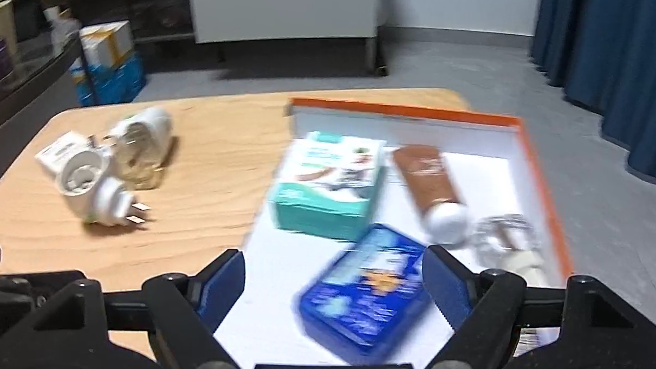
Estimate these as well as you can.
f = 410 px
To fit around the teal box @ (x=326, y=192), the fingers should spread 7.5 cm.
